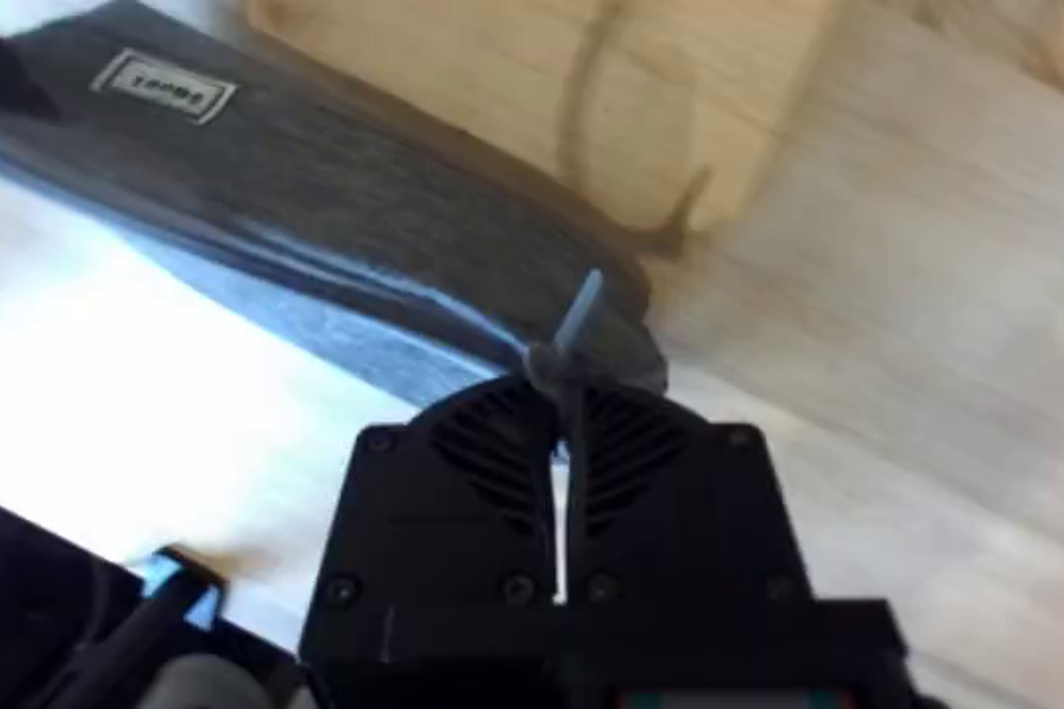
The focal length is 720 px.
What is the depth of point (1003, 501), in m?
0.274
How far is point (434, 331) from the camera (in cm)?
20.6
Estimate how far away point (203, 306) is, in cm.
33.3
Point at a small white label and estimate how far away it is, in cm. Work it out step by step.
Location: (140, 77)
Edge pixels: (105, 67), (223, 105)
Apparent size = sqrt((223 - 105)^2 + (105 - 67)^2) = 124 px
Physical size ≈ 3.8 cm
Depth = focal length * physical size / apparent size = 720 * 3.8 / 124 = 22.1 cm
